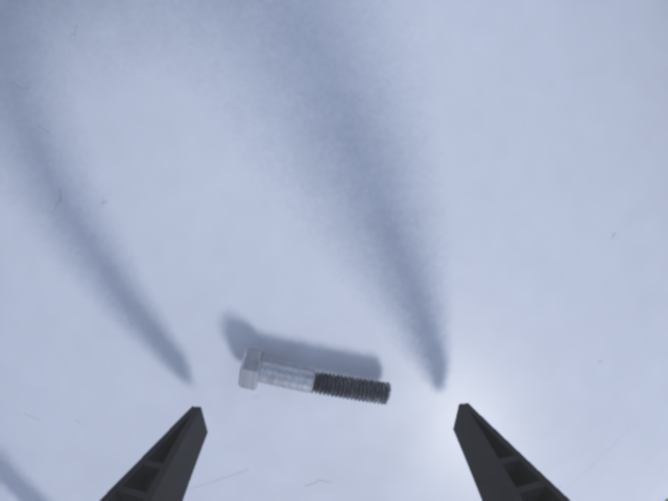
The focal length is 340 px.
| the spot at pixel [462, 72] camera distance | 8.6 cm |
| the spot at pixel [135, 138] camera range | 9.0 cm |
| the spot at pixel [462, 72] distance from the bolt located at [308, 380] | 10.4 cm |
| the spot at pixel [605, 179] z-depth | 9.2 cm |
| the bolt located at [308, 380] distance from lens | 9.9 cm |
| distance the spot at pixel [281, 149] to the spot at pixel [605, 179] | 11.2 cm |
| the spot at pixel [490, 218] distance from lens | 9.6 cm |
